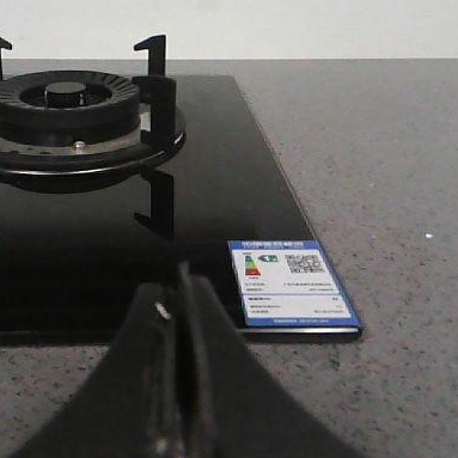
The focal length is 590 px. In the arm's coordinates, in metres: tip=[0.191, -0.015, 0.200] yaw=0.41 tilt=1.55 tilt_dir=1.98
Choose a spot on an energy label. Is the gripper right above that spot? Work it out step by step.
Energy label: at (292, 282)
Spot straight below the gripper: below the image
Offset right in the image ~ 0.052 m
Offset up in the image ~ 0.129 m
Image right, in the arm's axes = (cos(yaw), sin(yaw)) = (cos(0.41), sin(0.41)) = (0.917, 0.399)
Image up, in the arm's axes = (-sin(yaw), cos(yaw)) = (-0.399, 0.917)
Move = offset right * image right + offset up * image up = 0.052 * (0.917, 0.399) + 0.129 * (-0.399, 0.917) = (-0.004, 0.139) m
Goal = tip + move = (0.191, -0.015) + (-0.004, 0.139) = (0.187, 0.124) m
Length of the move = sqrt((-0.004)**2 + 0.139**2) = 0.139 m
Lined up (within 0.02 m)? 0.139 >= 0.02, so no
